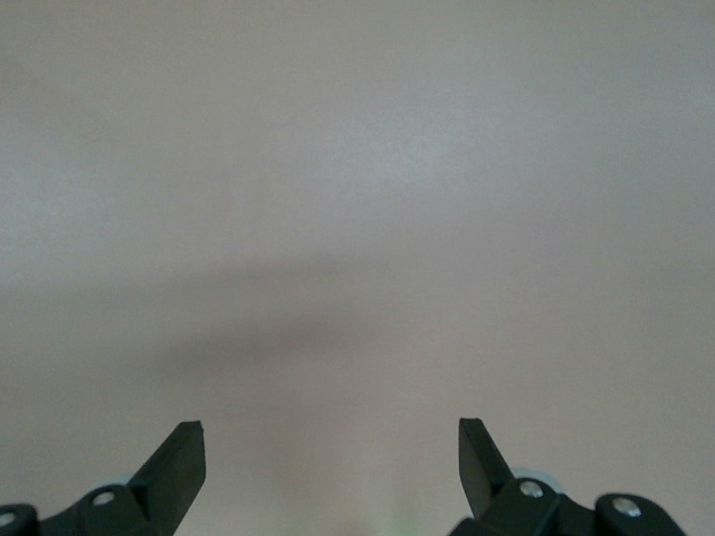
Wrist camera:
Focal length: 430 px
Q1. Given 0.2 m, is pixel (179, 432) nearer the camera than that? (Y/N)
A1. Y.

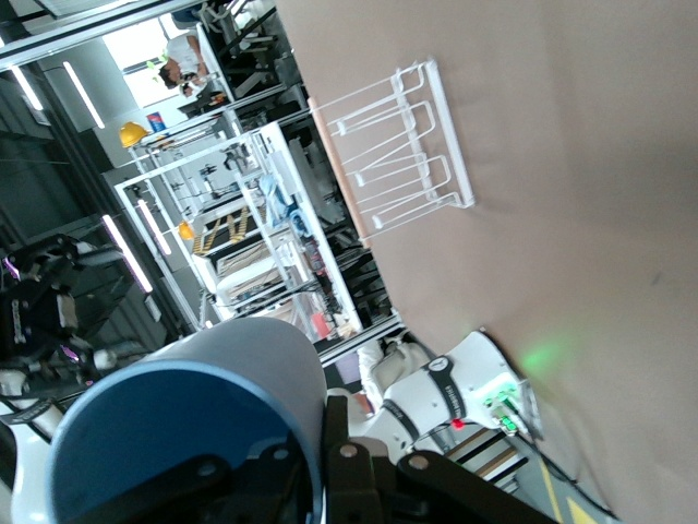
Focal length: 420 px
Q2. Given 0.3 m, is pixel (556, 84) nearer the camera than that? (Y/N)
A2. N.

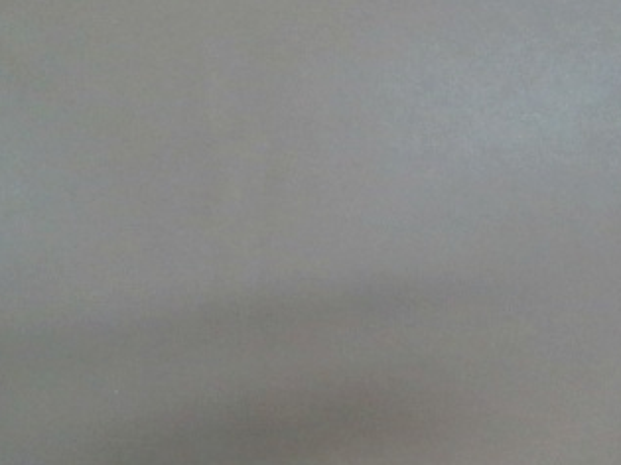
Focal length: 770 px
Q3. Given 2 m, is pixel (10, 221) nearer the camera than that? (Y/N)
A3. Y.

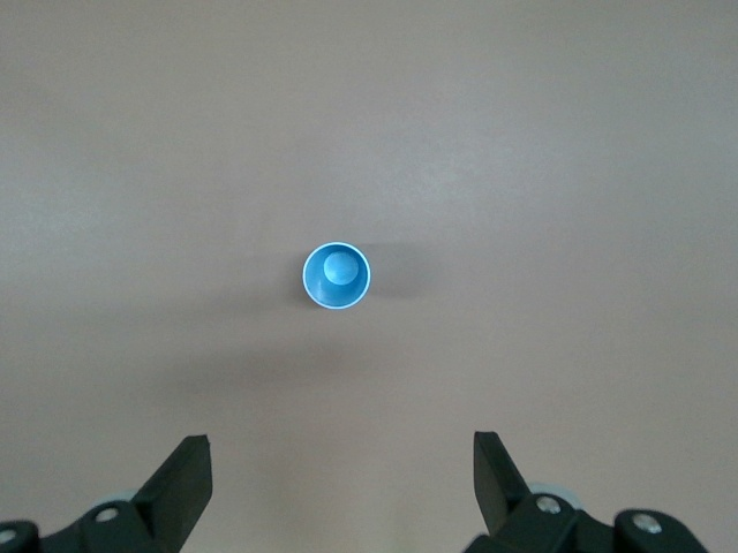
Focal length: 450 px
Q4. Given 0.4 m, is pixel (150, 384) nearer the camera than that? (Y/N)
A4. N.

